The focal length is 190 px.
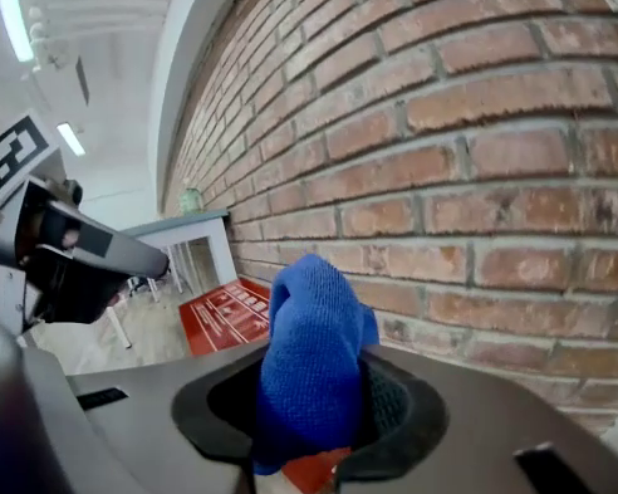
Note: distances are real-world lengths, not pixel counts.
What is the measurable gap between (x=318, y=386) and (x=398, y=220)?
0.714 feet

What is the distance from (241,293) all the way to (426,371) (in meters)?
0.41

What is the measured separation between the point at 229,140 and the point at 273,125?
240 millimetres

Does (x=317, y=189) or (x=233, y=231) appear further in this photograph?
(x=233, y=231)

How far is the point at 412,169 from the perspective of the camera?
0.651 ft

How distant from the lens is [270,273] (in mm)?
502

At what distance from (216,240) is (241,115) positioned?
0.39 meters

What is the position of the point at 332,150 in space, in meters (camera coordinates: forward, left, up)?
(0.270, -0.036, 0.148)

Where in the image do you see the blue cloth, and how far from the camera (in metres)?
(309, 351), 0.070 metres

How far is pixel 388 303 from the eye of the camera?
0.27m

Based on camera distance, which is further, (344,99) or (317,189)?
(317,189)

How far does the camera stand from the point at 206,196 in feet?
2.55

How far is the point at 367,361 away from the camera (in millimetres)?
79

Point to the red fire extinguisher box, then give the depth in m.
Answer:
(229,308), 0.355 m

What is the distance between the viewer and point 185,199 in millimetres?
747

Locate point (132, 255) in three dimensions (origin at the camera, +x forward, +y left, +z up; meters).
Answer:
(0.123, 0.145, -0.008)

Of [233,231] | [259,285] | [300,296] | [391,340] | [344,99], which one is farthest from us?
[233,231]

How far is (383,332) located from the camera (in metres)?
0.28

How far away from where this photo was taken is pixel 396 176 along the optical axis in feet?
0.70
